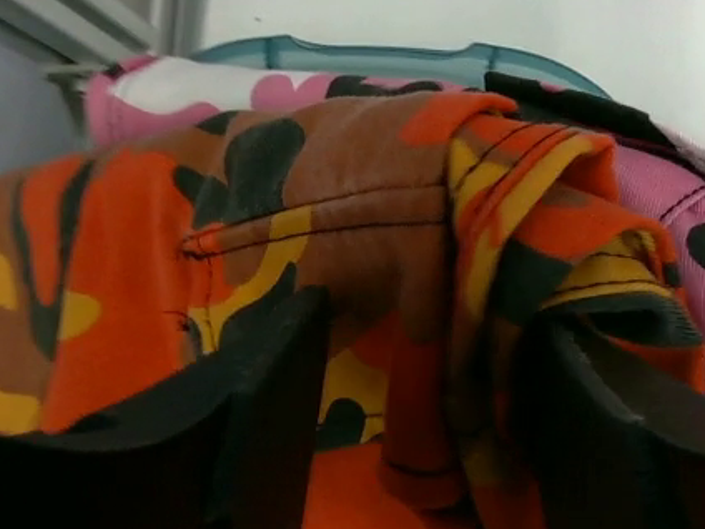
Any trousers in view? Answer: yes
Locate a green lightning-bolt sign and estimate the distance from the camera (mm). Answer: not visible
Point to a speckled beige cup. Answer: no speckled beige cup visible
